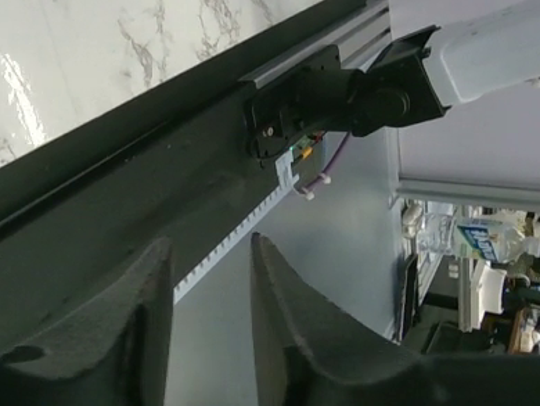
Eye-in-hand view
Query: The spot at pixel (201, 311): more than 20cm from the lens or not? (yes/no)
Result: yes
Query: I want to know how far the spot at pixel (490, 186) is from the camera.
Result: 84.0cm
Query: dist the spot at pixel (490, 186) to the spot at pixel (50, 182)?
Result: 69.6cm
